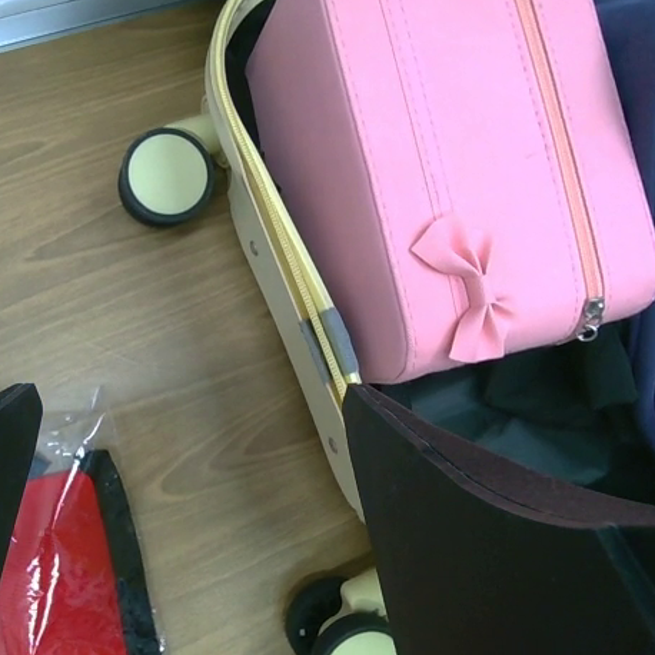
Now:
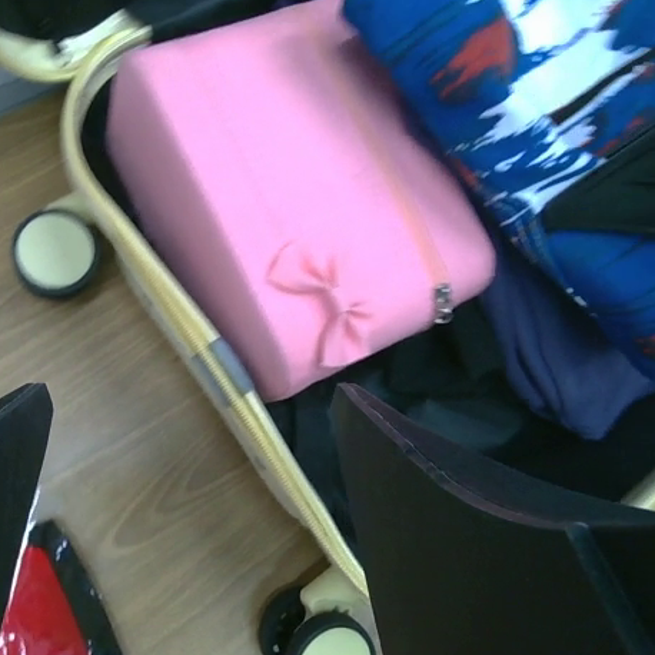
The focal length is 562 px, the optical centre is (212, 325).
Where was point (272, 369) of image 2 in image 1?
[389, 351]
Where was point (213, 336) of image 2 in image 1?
[327, 304]
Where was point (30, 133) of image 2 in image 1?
[163, 43]
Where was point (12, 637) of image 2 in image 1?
[48, 559]
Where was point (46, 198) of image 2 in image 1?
[167, 115]
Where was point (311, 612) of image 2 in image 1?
[349, 609]
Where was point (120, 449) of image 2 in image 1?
[186, 395]
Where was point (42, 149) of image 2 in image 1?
[173, 61]
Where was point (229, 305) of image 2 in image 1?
[355, 275]
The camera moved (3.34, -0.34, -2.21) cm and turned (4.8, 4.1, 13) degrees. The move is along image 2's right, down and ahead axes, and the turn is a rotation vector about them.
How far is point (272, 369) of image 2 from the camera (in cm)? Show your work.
In image 1: (389, 351)
Lens distortion: small
Corrected for the turn = (389, 351) rotated by (-4.8, -4.1, -13) degrees = (353, 362)
Parallax in x = 353 − 272 = 81 px
Pixels from centre = 353 − 212 = 141 px
Depth = (focal length × move right − pixels from centre × move ahead) ÷ parallax = (562 × 3.34 − 141 × (-2.21)) ÷ 81 = (1877.08 − (-311.61)) ÷ 81 = 2188.69 ÷ 81 = 27.0 cm
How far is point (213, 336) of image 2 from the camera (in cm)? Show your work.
In image 1: (327, 304)
Lens distortion: small
Corrected for the turn = (327, 304) rotated by (-4.8, -4.1, -13) degrees = (284, 330)
Parallax in x = 284 − 213 = 71 px
Pixels from centre = 284 − 212 = 72 px
Depth = (focal length × move right − pixels from centre × move ahead) ÷ parallax = (562 × 3.34 − 72 × (-2.21)) ÷ 71 = (1877.08 − (-159.12)) ÷ 71 = 2036.2 ÷ 71 = 28.7 cm
